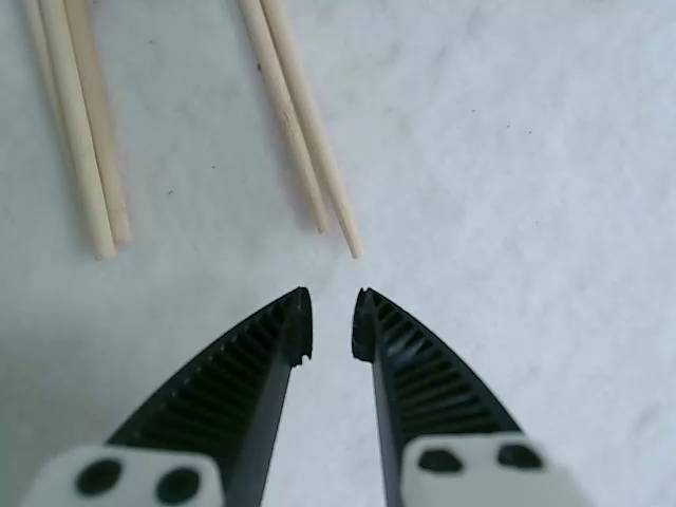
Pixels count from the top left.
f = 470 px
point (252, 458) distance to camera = 0.086m.
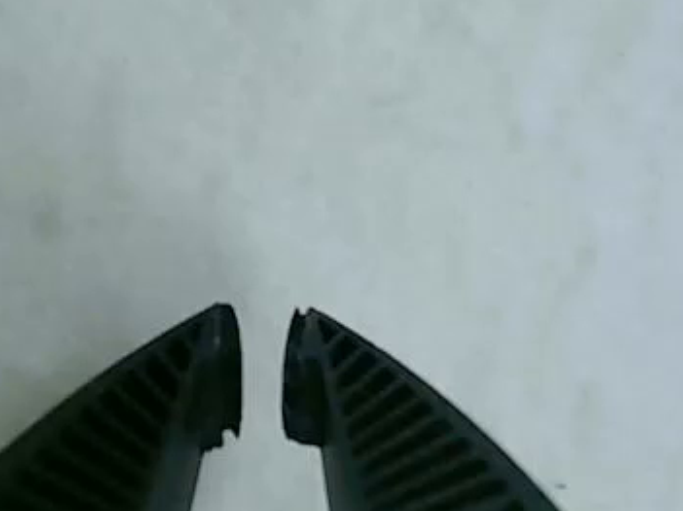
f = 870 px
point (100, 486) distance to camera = 0.093m.
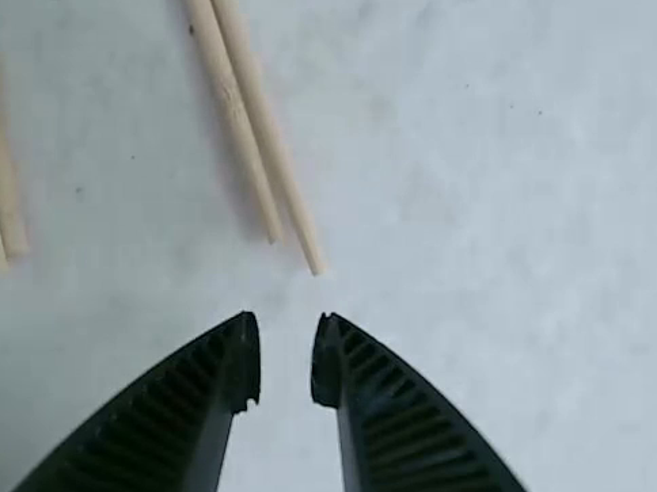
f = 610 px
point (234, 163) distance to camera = 0.160m.
